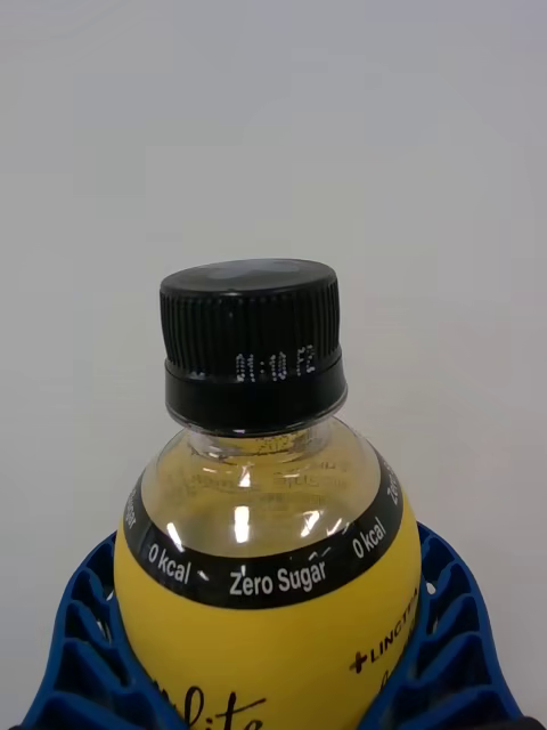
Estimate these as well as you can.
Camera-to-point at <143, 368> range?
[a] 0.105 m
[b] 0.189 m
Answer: [b]
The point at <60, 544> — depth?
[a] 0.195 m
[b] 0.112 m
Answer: [a]
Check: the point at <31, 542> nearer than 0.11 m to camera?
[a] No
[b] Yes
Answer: [a]
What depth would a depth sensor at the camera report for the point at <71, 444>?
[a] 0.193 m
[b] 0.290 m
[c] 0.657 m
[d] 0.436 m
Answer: [a]
